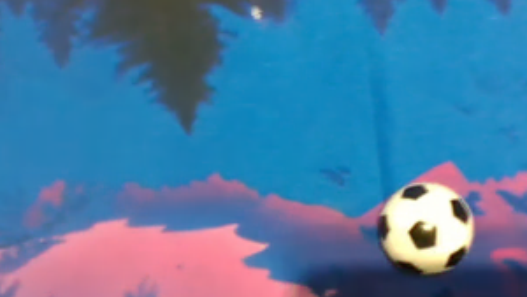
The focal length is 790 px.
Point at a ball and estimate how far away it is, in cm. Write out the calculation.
Pixel: (424, 227)
Edge pixels: (378, 229), (473, 229)
Span in pixels = 473 - 378 = 95 px
Real span ≈ 3.5 cm
Distance = focal length · real span / span in pixels = 790 · 3.5 / 95 = 29.1 cm
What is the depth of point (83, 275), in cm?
33.1
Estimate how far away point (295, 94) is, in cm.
32.2
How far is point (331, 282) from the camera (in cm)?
32.7
